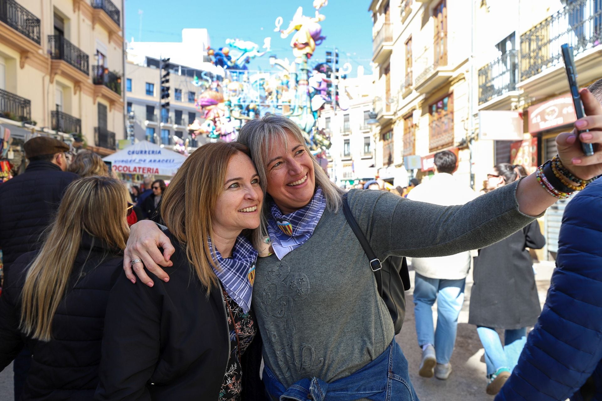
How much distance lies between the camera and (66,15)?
55.3ft

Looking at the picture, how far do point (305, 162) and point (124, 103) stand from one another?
80.5 ft

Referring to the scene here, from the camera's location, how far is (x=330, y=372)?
69.5 inches

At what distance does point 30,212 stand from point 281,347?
8.77 ft

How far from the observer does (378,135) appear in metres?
29.0

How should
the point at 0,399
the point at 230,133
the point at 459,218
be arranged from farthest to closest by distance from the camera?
1. the point at 230,133
2. the point at 0,399
3. the point at 459,218

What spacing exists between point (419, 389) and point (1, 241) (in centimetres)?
366

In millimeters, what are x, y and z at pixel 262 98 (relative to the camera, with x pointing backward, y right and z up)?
(-35469, -3086, 8201)

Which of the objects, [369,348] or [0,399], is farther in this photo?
[0,399]

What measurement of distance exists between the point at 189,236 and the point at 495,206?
115 centimetres

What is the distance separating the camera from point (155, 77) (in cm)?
5269

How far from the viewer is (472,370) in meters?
4.16

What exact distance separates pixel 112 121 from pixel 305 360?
899 inches

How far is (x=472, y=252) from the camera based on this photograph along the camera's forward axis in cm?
428

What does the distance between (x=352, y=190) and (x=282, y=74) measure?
20.3 m

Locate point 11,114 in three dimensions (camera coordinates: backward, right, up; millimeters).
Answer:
(-12602, -8267, 2466)

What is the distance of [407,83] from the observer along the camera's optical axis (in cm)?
2103

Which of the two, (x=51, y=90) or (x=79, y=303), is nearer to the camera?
(x=79, y=303)

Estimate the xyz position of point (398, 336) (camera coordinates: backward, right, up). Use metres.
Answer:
(-5.15, 1.13, -1.59)

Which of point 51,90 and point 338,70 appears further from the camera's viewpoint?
point 338,70

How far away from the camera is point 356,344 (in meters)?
1.79

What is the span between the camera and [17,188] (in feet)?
11.6

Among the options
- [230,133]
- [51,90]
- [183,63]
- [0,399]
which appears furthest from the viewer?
[183,63]
